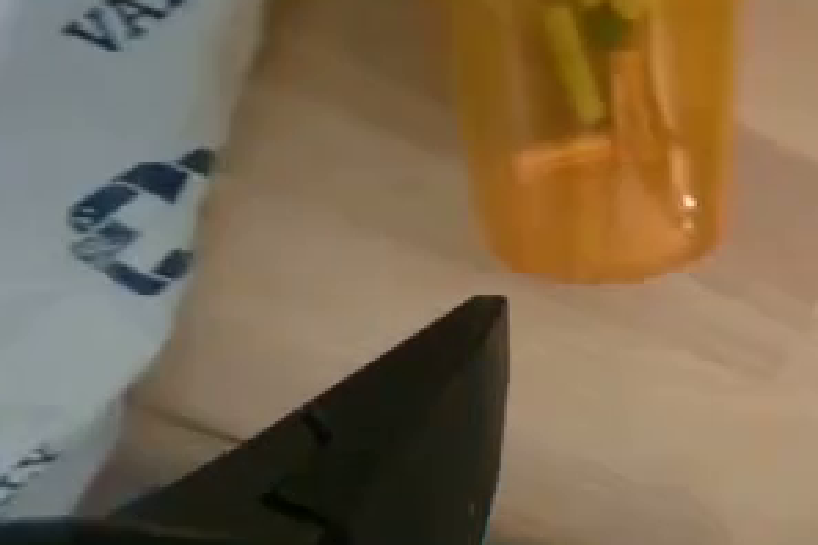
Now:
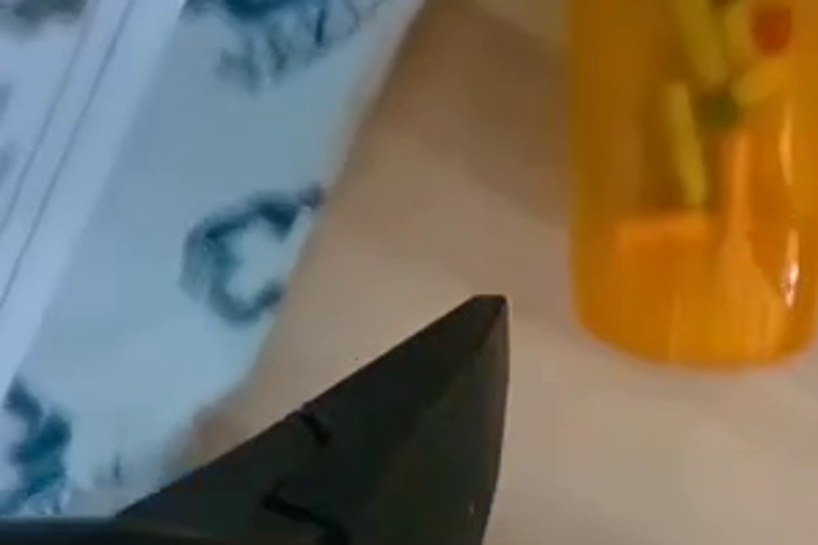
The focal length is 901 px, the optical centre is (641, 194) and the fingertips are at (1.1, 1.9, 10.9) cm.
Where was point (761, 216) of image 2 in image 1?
[648, 122]
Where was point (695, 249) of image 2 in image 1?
[596, 169]
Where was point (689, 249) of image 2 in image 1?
[590, 170]
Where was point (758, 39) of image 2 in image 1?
out of view
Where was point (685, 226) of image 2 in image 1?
[583, 148]
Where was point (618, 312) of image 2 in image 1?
[527, 241]
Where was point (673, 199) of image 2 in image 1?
[568, 123]
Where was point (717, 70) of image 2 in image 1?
out of view
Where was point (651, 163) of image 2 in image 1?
[541, 89]
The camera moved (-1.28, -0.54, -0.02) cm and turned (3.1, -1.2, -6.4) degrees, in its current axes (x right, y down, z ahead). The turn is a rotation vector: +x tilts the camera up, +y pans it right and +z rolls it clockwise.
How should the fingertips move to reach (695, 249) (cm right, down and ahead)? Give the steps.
Match in image 1: (596, 169)
Lens distortion: small
With the camera's turn undone = (596, 169) rotated by (-3.1, 1.2, 6.4) degrees = (615, 214)
Parallax in x = 615 - 695 = -80 px
Pixels from centre = 615 - 641 = -26 px
Depth = (focal length * move right - pixels from centre * move ahead) / parallax = (901 * (-1.28) - (-26) * (-0.02)) / (-80) = (-1153.28 - 0.52) / (-80) = -1153.8 / (-80) = 14.4 cm
Right of the camera = (x - centre x) * depth / focal length = (695 - 641) * 14.4 / 901 = 0.9 cm
Down from the camera = (y - centre y) * depth / focal length = (249 - 194) * 14.4 / 901 = 0.9 cm
From the fingertips = (right, down, depth) - fingertips = (0.9, 0.9, 14.4) - (1.1, 1.9, 10.9) = (-0.2, -1.0, 3.5) cm
Between the fingers? no
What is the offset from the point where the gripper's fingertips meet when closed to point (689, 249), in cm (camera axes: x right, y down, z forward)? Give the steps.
Match in image 1: (590, 170)
Lens distortion: small
With the camera's turn undone = (590, 170) rotated by (-3.1, 1.2, 6.4) degrees = (609, 214)
Parallax in x = 609 - 689 = -80 px
Pixels from centre = 609 - 641 = -32 px
Depth = (focal length * move right - pixels from centre * move ahead) / parallax = (901 * (-1.28) - (-32) * (-0.02)) / (-80) = (-1153.28 - 0.64) / (-80) = -1153.92 / (-80) = 14.4 cm
Right of the camera = (x - centre x) * depth / focal length = (689 - 641) * 14.4 / 901 = 0.8 cm
Down from the camera = (y - centre y) * depth / focal length = (249 - 194) * 14.4 / 901 = 0.9 cm
From the fingertips = (right, down, depth) - fingertips = (0.8, 0.9, 14.4) - (1.1, 1.9, 10.9) = (-0.3, -1.0, 3.5) cm
Between the fingers? no
